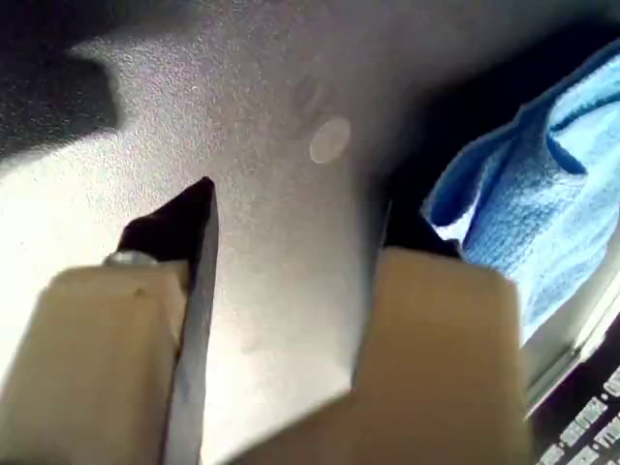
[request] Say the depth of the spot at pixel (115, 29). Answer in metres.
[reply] 0.132
